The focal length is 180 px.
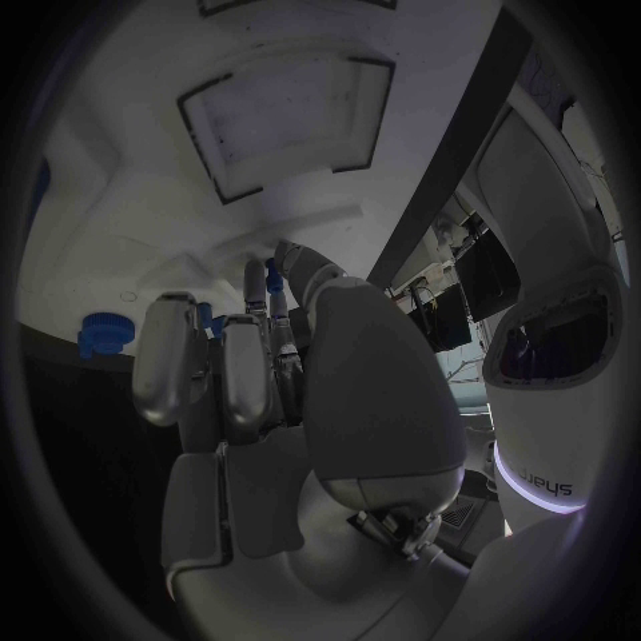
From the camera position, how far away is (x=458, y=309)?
3.271 ft

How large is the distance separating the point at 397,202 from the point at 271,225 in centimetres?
10.0

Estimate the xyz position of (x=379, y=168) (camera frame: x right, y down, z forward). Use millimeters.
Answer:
(40, -76, 93)

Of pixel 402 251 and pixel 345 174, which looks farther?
pixel 402 251

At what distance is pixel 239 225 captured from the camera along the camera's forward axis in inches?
3.89

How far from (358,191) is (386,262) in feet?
0.46

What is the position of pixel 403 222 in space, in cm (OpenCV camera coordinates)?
(8.6, -7.8, 15.5)

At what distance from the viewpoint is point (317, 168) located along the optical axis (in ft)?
0.22

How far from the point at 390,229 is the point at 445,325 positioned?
1.25 meters

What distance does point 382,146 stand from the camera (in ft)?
0.26

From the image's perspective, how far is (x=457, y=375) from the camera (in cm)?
249.3

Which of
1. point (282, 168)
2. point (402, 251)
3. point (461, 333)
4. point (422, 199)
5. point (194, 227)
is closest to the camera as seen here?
point (282, 168)

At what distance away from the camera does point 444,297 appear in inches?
43.17

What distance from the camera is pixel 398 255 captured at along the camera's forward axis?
22.3 centimetres

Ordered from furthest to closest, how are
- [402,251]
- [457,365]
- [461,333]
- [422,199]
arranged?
[457,365] → [461,333] → [402,251] → [422,199]

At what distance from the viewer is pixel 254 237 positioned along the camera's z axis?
10.9 centimetres

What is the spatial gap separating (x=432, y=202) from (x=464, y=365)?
3.26 m

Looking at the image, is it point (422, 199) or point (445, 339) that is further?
point (445, 339)

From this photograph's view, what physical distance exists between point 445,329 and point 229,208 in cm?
137.9

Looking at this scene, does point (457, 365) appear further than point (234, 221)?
Yes

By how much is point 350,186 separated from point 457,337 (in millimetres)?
1310

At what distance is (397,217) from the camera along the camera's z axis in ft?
0.47

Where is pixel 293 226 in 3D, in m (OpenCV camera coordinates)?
(-0.015, -0.050, 0.112)
